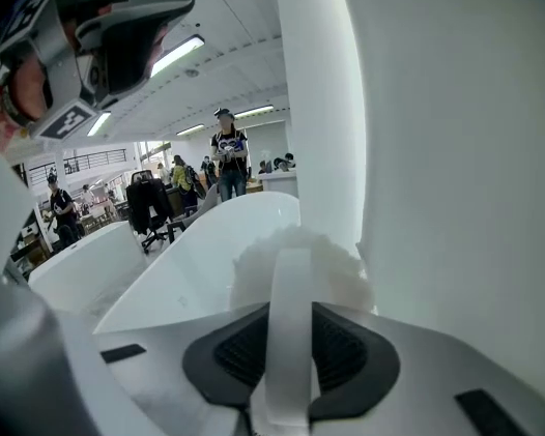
[INFO] the spot at pixel (207,264) distance from lens (centimetres): 89.6
[INFO] the spot at pixel (334,168) distance from lens (centimetres): 35.4
[INFO] point-to-point distance the spot at pixel (176,204)–the spot at pixel (363,156) (centimetres): 388.8
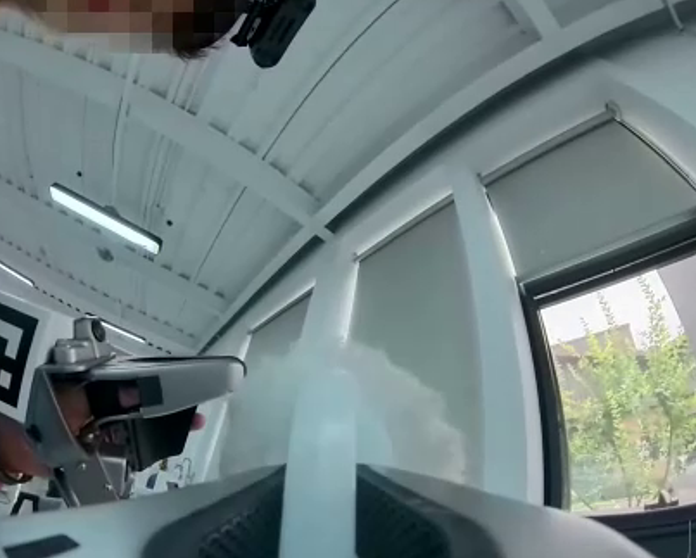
[INFO] the spot at pixel (353,123) distance from lens (centimetres): 148.2
[INFO] the spot at pixel (365,298) distance from lens (centimetres): 151.7
[INFO] point-to-point distance the spot at pixel (365,298)–the spot at pixel (353,123) (centimetres): 102.9
